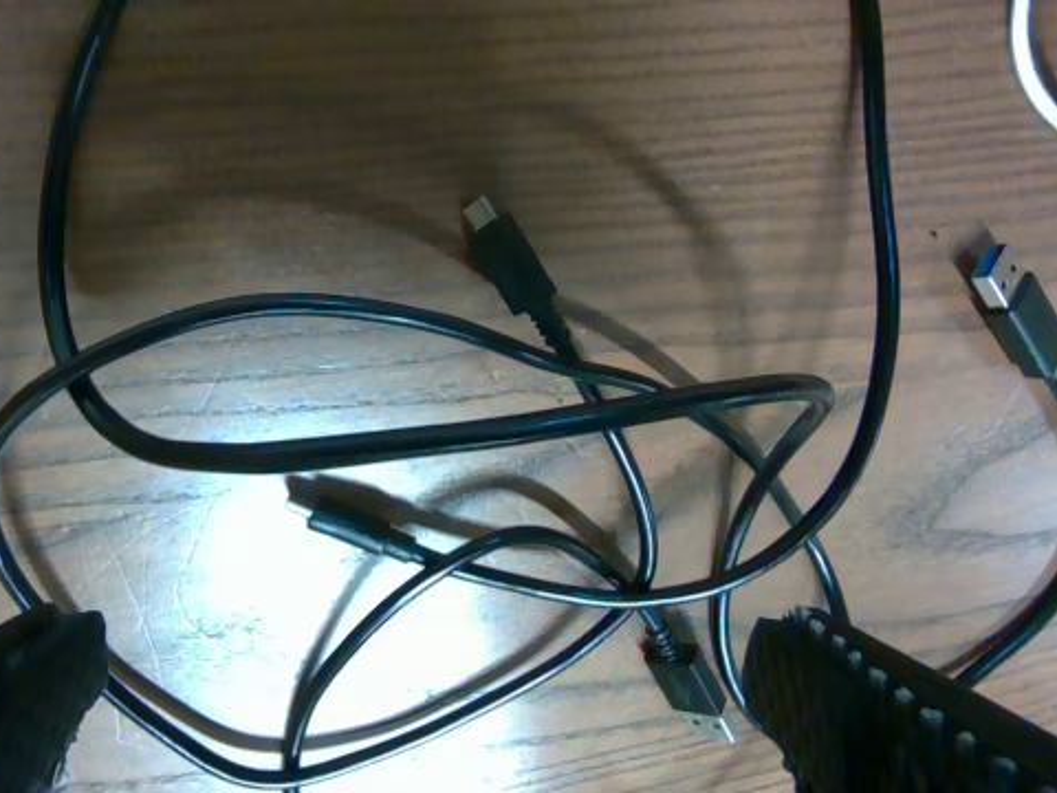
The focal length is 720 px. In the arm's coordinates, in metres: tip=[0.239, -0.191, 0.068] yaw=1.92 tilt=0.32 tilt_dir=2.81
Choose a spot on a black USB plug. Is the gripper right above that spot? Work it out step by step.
Black USB plug: at (1020, 316)
Where the gripper would land: (359, 472)
Error right in the picture ≈ 0.170 m
Error up in the picture ≈ 0.036 m
Picture right, in the arm's axes = (cos(yaw), sin(yaw)) = (cos(1.92), sin(1.92)) = (-0.342, 0.940)
Picture up, in the arm's axes = (-sin(yaw), cos(yaw)) = (-0.940, -0.342)
Move = error right × picture right + error up × picture up = 0.170 × (-0.342, 0.940) + 0.036 × (-0.940, -0.342) = (-0.092, 0.147) m
Target = tip + move = (0.239, -0.191) + (-0.092, 0.147) = (0.147, -0.044) m
Distance to move = √((-0.092)² + 0.147²) = 0.173 m
Lined up (within 0.02 m)? 0.173 ≥ 0.02, so no
